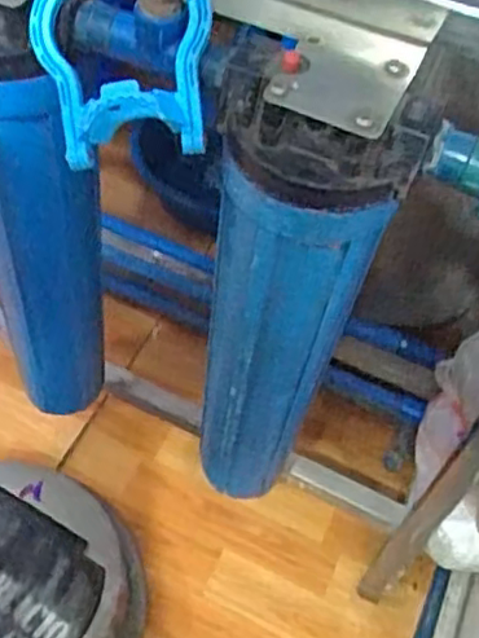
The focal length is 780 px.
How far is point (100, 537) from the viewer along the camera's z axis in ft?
3.474

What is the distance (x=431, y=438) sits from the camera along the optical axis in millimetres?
1034

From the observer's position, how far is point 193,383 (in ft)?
4.610

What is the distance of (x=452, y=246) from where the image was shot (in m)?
1.118

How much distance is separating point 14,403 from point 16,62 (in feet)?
2.915

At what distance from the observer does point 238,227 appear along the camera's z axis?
0.548 m

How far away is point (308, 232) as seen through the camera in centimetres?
51.3

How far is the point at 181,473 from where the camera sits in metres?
1.272

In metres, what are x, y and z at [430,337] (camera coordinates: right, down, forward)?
(0.330, 0.030, 1.386)

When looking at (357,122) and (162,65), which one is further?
(162,65)

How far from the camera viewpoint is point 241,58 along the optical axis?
490mm

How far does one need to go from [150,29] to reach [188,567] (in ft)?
2.855

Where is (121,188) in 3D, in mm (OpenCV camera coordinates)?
(-264, -292, 1706)

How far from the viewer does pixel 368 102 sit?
0.476 m

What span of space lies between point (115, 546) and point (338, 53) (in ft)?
2.584

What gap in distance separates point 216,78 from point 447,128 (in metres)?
0.149

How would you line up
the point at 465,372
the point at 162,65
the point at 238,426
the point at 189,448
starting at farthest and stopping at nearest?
1. the point at 189,448
2. the point at 465,372
3. the point at 238,426
4. the point at 162,65

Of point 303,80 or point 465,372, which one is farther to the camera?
point 465,372

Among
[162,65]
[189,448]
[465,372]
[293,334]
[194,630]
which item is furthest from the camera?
[189,448]

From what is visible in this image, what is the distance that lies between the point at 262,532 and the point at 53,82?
88.0 centimetres

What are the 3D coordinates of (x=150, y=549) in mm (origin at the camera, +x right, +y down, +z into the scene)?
(-136, 350, 1190)

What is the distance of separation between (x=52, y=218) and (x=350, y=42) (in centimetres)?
29.9
